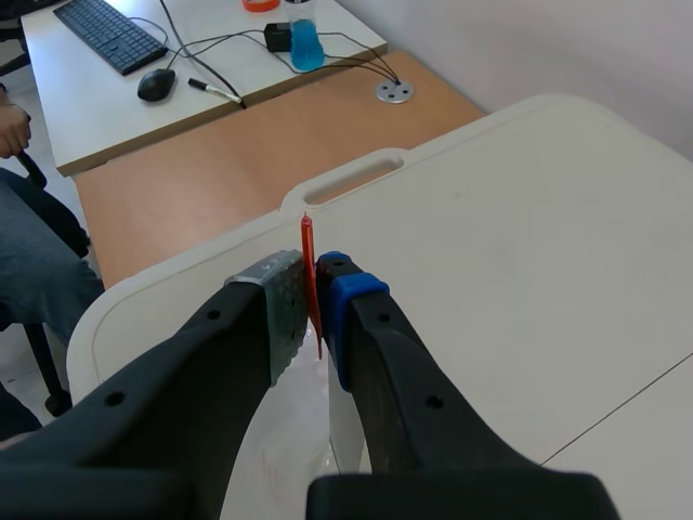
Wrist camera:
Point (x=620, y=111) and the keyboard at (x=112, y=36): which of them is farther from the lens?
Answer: My answer is the keyboard at (x=112, y=36).
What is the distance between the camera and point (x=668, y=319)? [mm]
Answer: Point (x=668, y=319) sits about 305 millimeters away.
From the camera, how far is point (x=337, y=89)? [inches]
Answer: Its depth is about 33.2 inches.
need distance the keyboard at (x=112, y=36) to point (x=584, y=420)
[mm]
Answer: The distance is about 1158 millimeters.
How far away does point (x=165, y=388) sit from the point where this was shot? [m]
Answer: 0.067 meters or so.
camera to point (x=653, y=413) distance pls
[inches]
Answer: Looks like 10.6 inches.
